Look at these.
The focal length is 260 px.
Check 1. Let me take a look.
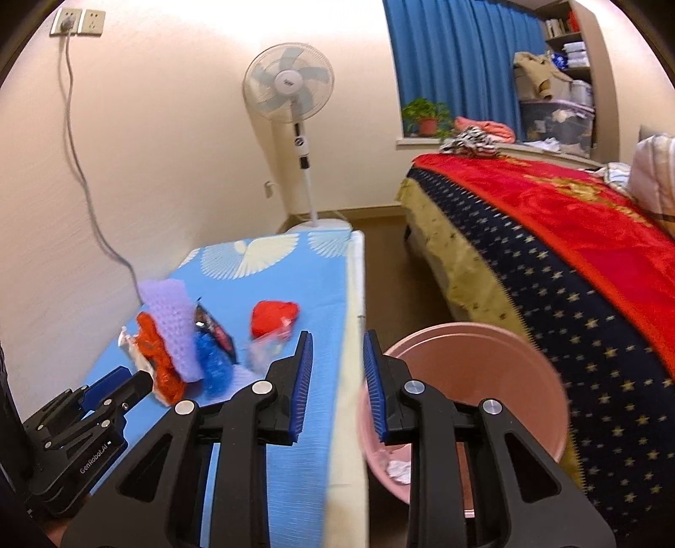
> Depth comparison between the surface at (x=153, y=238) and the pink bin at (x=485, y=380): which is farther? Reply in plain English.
The surface at (x=153, y=238) is further.
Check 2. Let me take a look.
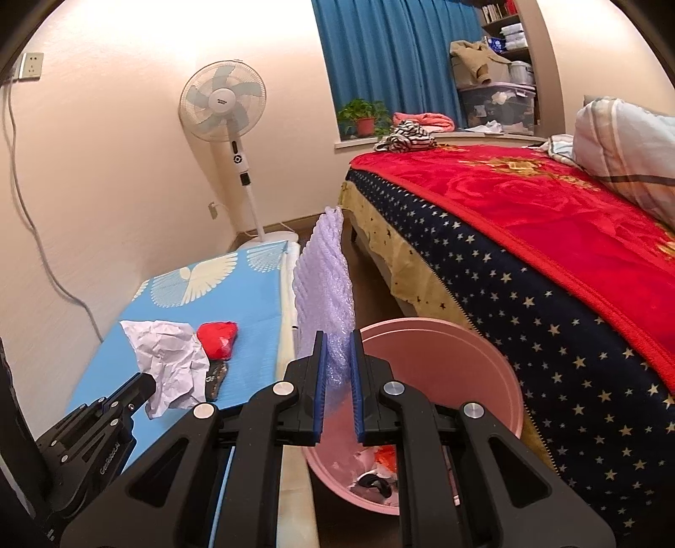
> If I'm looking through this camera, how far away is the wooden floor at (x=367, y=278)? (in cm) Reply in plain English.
I'd say 113 cm.
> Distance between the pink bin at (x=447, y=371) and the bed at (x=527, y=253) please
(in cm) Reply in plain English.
Somewhere around 21 cm.
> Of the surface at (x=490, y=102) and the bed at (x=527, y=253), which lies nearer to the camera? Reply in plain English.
The bed at (x=527, y=253) is nearer the lens.
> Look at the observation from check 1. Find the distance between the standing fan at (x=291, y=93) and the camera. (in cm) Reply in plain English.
99 cm or so.
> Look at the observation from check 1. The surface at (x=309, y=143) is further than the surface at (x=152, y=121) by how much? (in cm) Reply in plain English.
The surface at (x=309, y=143) sits 95 cm further back.
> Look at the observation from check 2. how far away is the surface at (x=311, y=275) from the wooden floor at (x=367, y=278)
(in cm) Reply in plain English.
My estimate is 98 cm.
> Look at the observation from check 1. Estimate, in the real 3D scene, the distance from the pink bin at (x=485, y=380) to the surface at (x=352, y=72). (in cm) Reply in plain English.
I get 160 cm.
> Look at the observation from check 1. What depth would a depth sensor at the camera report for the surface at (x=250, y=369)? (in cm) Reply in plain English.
30 cm from the camera.
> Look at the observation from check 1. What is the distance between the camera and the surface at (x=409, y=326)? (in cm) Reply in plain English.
The camera is 86 cm from the surface at (x=409, y=326).
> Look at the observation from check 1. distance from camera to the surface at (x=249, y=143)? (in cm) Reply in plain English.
I'd say 109 cm.
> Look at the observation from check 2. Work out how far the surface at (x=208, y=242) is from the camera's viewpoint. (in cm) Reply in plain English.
The depth is 117 cm.
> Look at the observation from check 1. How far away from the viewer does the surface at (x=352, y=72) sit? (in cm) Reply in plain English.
The surface at (x=352, y=72) sits about 117 cm away.
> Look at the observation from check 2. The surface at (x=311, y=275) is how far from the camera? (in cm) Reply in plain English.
Its depth is about 16 cm.
